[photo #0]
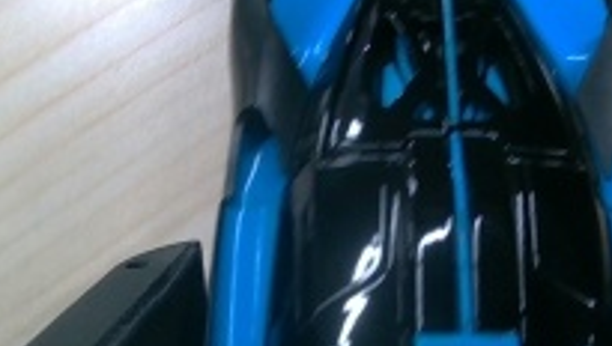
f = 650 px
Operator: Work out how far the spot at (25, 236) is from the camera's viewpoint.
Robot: Approximately 11.8 cm.
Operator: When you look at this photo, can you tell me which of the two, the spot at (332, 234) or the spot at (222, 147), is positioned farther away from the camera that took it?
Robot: Looks like the spot at (222, 147).
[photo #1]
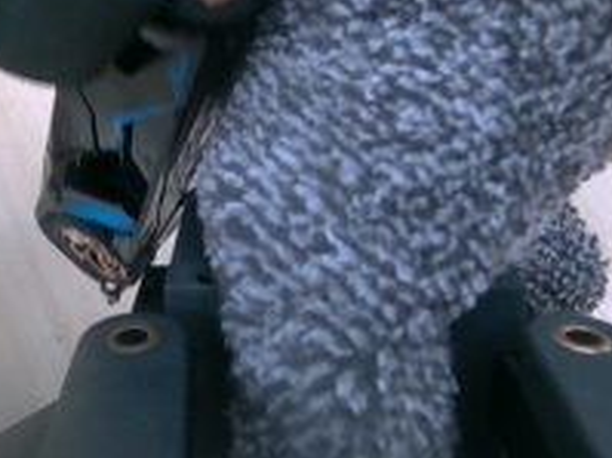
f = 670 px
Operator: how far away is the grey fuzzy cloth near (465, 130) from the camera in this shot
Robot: It's roughly 6.9 cm from the lens.
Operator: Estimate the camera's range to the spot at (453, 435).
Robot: About 7.6 cm from the camera.
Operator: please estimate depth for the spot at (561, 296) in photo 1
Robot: I'd say 11.4 cm.
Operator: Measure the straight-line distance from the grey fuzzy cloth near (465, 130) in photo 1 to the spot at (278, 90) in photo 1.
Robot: It's about 2.0 cm.
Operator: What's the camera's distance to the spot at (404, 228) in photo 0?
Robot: About 7.9 cm from the camera.
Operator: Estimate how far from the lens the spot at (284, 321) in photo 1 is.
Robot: I'd say 7.2 cm.
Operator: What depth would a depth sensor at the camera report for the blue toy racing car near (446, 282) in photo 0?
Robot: 7.5 cm or so.
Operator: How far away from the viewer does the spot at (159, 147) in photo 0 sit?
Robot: 12.7 cm or so.
